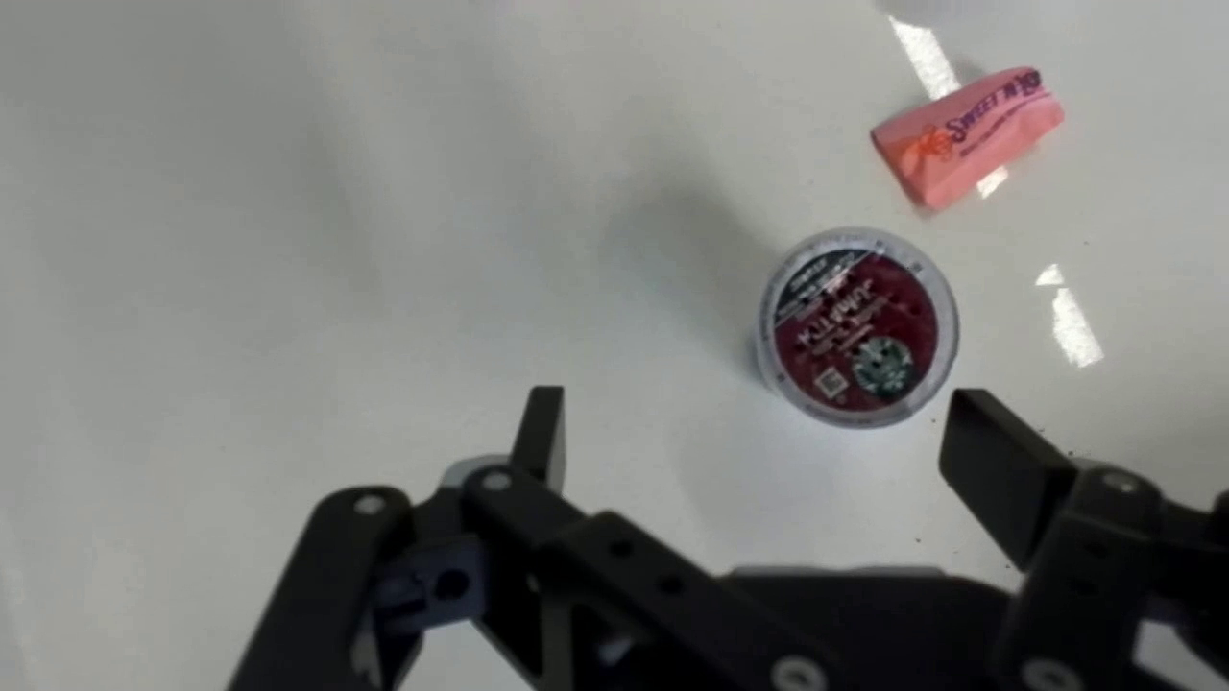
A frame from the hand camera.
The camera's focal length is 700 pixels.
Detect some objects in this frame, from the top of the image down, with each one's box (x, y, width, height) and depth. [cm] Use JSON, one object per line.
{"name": "pink sweetener packet", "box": [872, 67, 193, 143], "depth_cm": 22.1}
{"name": "red coffee pod", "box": [756, 228, 203, 199], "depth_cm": 17.8}

